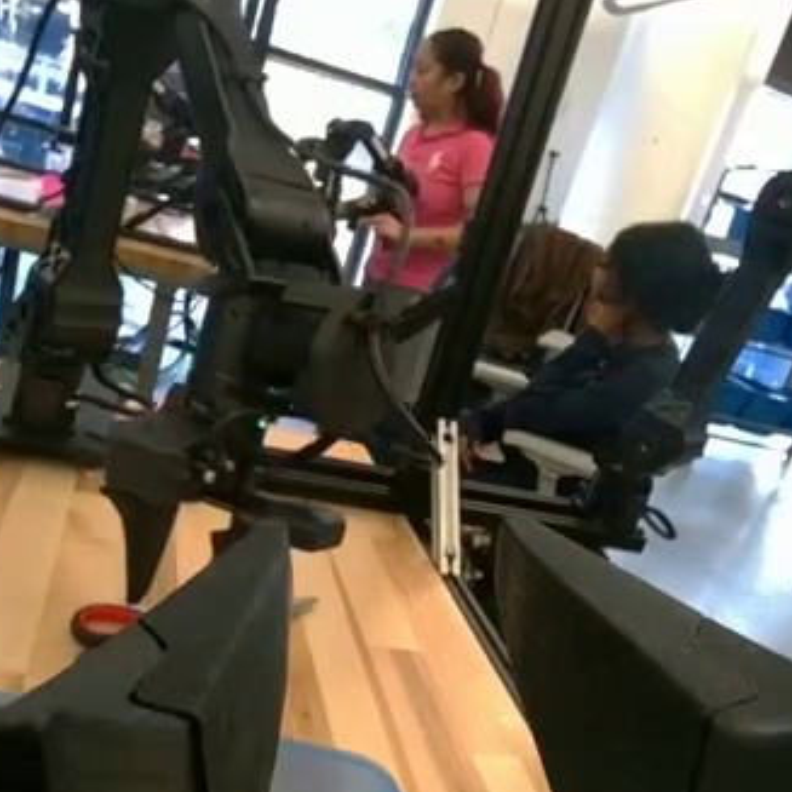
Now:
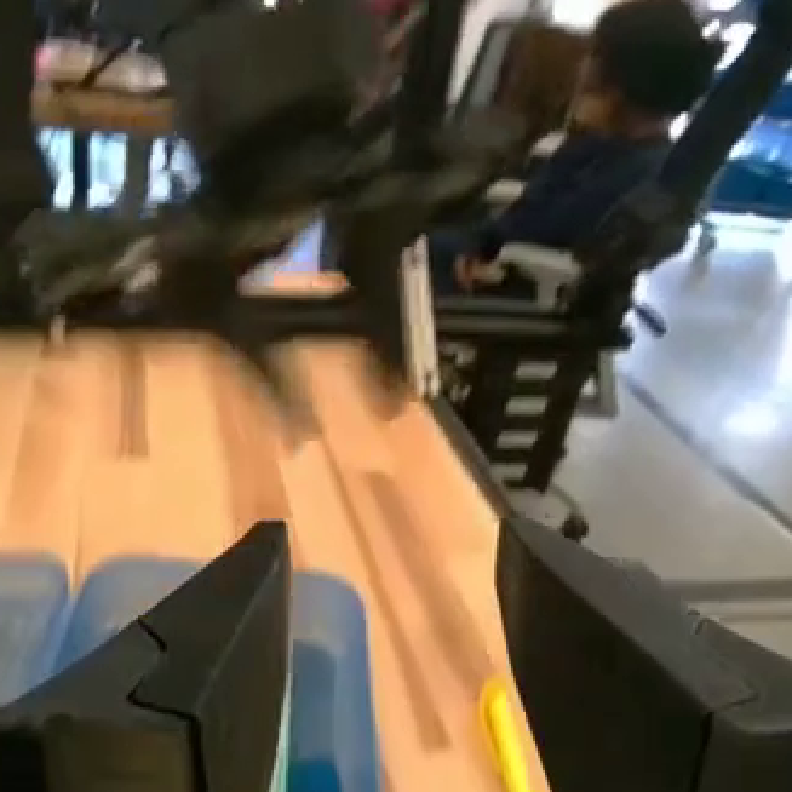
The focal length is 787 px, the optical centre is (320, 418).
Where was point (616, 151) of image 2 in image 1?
[621, 356]
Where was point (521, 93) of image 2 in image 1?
[527, 288]
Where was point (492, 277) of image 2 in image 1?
[493, 457]
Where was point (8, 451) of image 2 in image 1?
[38, 584]
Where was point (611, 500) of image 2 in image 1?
hidden
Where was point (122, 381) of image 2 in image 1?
hidden
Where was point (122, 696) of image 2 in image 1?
on the gripper
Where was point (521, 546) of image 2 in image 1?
on the gripper
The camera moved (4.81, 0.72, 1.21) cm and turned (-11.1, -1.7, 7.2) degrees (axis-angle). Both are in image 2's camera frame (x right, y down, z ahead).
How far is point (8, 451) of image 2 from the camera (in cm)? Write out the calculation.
In image 1: (38, 584)
Lens distortion: small
Corrected for the turn = (38, 584) rotated by (11.1, 1.7, -7.2) degrees = (84, 460)
Parallax in x = 84 - 8 = 76 px
Pixels from centre = 84 - 320 = -236 px
Depth = (focal length × move right - pixels from centre × move ahead) / parallax = (787 × 4.81 - (-236) × 1.21) / 76 = (3785.47 - (-285.56)) / 76 = 4071.03 / 76 = 53.6 cm
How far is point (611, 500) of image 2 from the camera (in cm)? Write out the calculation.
In image 1: hidden, so can't triangulate
Depth by eye ≈ 214.9 cm
